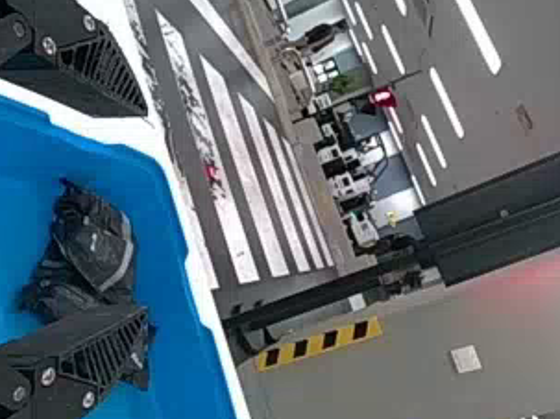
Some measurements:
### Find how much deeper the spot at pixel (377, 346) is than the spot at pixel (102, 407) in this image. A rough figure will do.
Around 1.9 m deeper.

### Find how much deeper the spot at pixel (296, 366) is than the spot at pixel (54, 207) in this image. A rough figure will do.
Around 2.0 m deeper.

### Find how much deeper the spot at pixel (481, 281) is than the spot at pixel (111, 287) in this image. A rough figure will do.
Around 1.8 m deeper.

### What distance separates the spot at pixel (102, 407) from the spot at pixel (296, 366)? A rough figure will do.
I'd say 2.2 m.

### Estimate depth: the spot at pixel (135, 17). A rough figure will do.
Looks like 2.7 m.

